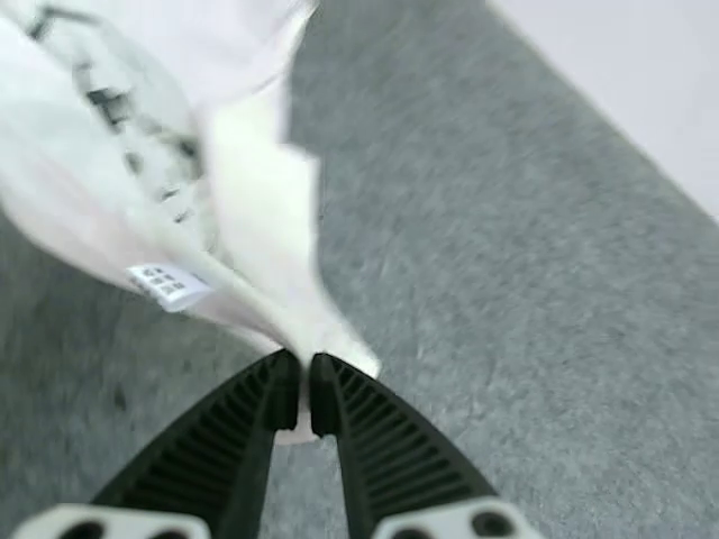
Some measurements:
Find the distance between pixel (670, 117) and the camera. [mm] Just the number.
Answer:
416
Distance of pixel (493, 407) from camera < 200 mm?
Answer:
No.
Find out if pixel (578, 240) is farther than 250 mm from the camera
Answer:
Yes.
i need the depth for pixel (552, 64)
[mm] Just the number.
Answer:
452
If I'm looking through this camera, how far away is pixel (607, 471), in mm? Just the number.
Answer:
329
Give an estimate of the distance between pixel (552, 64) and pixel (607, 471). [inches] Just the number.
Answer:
13.1
